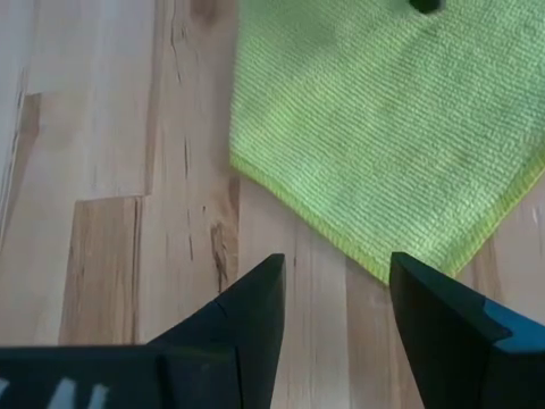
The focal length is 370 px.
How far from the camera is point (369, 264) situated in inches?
5.09

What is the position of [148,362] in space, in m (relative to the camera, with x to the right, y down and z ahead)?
(-0.012, 0.015, 0.036)

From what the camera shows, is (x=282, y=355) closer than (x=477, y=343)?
No

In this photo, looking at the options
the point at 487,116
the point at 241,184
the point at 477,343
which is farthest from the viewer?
the point at 241,184

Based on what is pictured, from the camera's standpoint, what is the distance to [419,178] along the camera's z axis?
131 mm

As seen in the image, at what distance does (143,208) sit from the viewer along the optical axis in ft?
0.552

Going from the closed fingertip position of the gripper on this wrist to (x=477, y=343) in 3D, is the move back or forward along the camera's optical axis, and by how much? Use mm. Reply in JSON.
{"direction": "back", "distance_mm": 48}

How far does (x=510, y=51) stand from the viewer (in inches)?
5.08

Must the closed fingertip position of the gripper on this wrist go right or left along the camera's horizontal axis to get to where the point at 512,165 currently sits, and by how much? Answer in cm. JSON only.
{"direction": "right", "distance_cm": 6.3}

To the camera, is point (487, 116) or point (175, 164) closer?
point (487, 116)

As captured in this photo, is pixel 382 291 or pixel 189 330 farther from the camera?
pixel 382 291

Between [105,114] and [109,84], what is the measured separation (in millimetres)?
16

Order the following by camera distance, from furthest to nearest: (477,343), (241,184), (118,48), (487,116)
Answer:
(118,48)
(241,184)
(487,116)
(477,343)

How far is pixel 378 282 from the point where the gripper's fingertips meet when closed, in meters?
0.028

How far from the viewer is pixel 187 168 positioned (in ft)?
0.541

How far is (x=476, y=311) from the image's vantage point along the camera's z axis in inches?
2.62

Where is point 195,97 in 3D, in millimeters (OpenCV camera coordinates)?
(-34, -49, 172)

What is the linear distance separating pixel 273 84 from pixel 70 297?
129mm

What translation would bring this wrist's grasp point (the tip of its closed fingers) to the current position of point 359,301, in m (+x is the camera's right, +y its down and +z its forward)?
(0.011, 0.015, 0.021)

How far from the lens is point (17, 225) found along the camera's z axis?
191mm

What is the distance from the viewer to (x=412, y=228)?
128mm

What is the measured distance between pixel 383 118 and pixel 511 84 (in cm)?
4.7

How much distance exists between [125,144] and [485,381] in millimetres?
170

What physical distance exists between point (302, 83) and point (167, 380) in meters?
0.138

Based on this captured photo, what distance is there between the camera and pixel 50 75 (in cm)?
20.6

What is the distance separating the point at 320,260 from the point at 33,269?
0.450 feet

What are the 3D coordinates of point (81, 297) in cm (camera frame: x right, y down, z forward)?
(-8.4, 4.1, 16.9)
